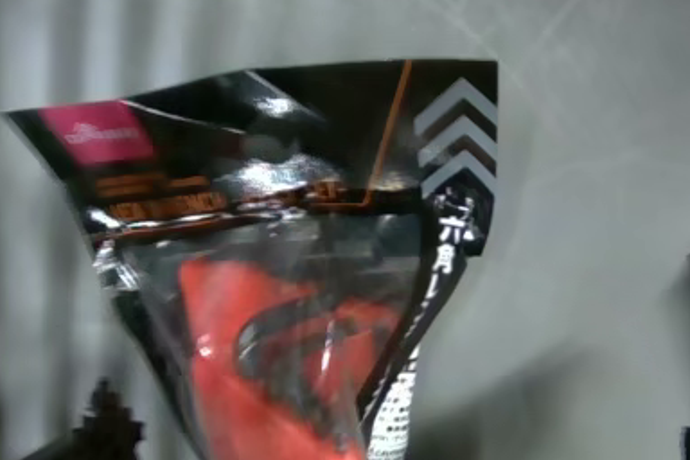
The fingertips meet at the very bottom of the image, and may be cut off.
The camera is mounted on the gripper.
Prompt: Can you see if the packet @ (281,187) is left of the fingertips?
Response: yes

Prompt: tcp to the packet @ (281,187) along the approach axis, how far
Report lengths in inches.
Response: 1.2 in

